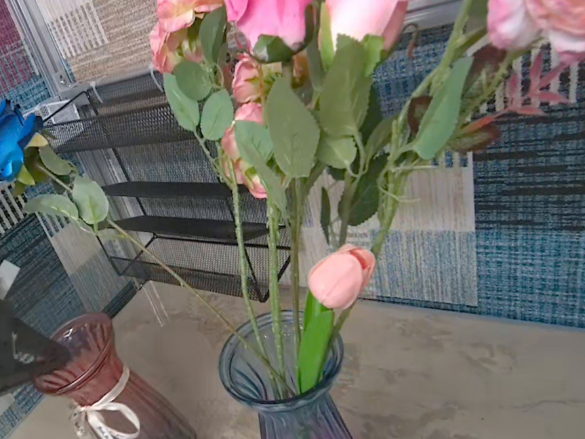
- When you look at this photo, can you tell me which of the two, the surface at (449, 65) or the deep blue rose near (7, 141), is positioned farther away from the camera that took it?
- Ranking the surface at (449, 65) and the deep blue rose near (7, 141) by depth, the farther comes out as the deep blue rose near (7, 141).
- How far into the scene is the surface at (318, 284), counting from the camera?
- The scene depth at the surface at (318, 284) is 31.1 cm.
- Tell me which of the surface at (512, 340) and the surface at (368, 34) sits nearer to the lens.
- Weighing the surface at (512, 340) against the surface at (368, 34) for camera distance, the nearer is the surface at (368, 34).
